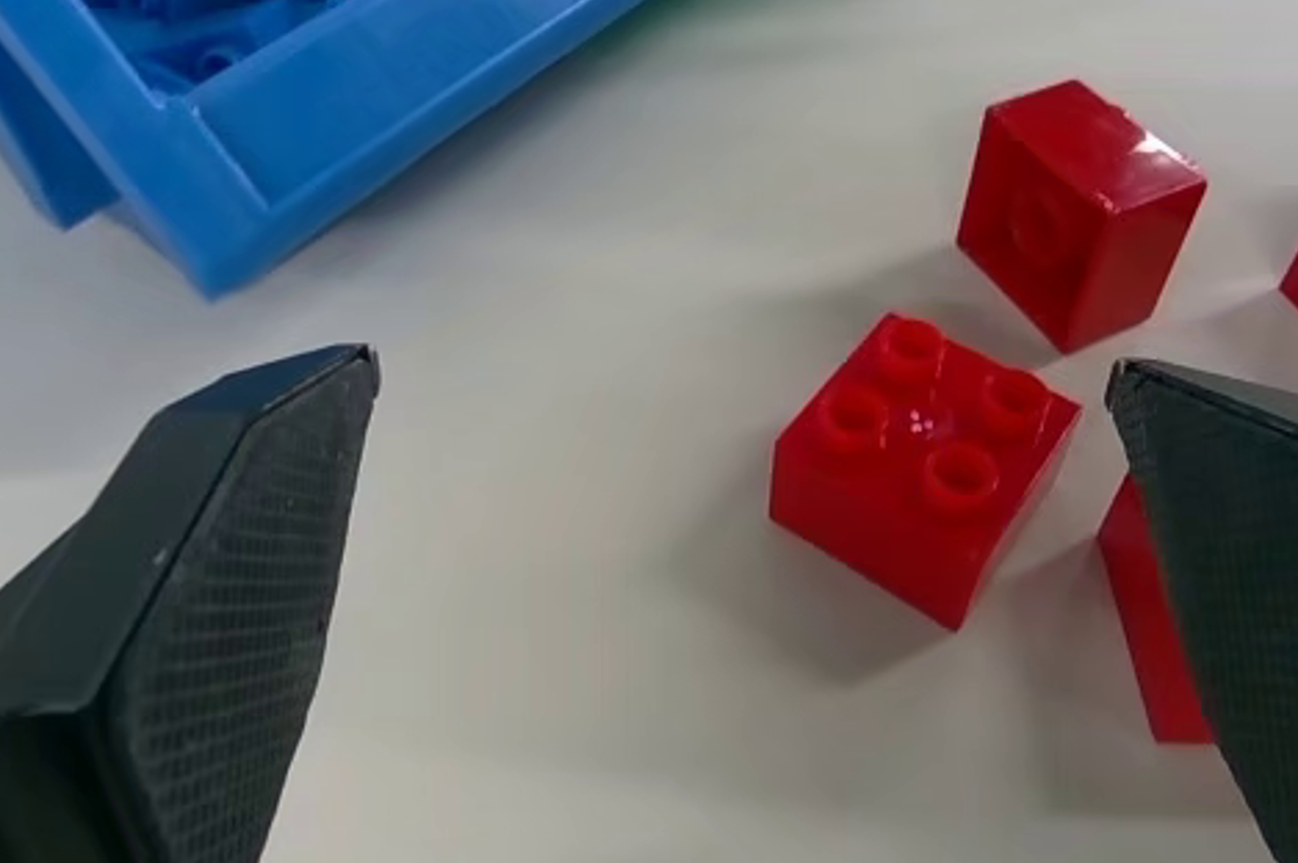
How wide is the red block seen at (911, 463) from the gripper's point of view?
3.1 cm
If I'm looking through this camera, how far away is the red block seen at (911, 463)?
14.6 cm
